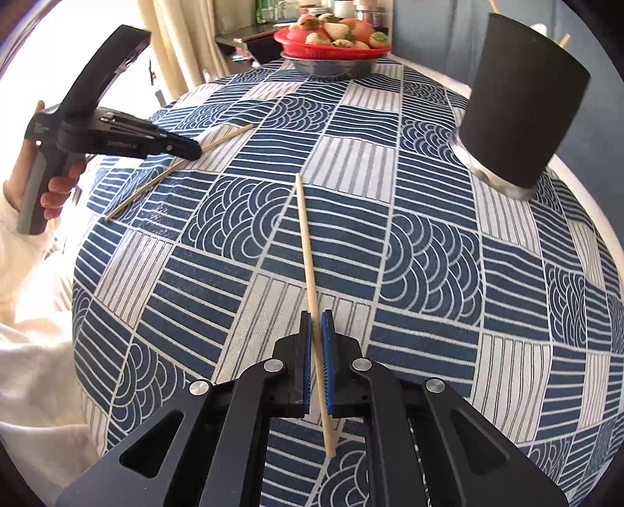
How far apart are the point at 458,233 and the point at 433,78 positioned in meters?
0.396

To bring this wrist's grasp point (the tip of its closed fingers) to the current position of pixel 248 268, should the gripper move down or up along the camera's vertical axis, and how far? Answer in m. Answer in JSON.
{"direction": "up", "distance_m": 0.031}

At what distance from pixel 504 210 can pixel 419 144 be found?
104mm

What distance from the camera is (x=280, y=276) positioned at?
0.145 m

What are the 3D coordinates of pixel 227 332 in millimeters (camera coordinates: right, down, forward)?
(-49, 43, 130)

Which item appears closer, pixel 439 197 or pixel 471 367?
pixel 471 367

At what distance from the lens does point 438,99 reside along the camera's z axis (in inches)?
10.25

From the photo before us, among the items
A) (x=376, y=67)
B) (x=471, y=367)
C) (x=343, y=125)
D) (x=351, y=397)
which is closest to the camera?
(x=351, y=397)

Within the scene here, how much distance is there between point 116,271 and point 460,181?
310mm

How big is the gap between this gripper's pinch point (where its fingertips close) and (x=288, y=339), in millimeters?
32

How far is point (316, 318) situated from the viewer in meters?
0.130

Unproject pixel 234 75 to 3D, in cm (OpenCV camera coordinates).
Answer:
(-14.5, -34.9, 33.9)

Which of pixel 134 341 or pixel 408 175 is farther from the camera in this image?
pixel 408 175

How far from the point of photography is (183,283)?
14.8cm

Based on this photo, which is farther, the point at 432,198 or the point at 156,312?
the point at 432,198

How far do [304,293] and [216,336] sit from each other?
0.194 ft

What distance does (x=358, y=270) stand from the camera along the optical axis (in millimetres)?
143

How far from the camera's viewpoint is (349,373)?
7.7 cm

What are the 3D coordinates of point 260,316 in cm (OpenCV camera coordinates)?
(-2.9, 3.3, 13.4)

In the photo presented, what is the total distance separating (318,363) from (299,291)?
0.044 metres

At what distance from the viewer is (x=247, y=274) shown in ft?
0.484

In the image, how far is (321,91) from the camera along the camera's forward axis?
10.52 inches

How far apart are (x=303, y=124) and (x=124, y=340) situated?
257 mm

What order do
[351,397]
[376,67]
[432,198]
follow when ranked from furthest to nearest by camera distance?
[376,67] → [432,198] → [351,397]

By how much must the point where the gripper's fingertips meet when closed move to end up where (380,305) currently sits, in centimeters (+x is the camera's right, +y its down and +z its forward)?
(3.9, -1.0, 0.3)

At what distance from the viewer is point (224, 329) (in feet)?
0.431

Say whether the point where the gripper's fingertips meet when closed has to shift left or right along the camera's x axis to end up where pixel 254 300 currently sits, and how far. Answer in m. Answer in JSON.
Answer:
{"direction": "left", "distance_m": 0.034}
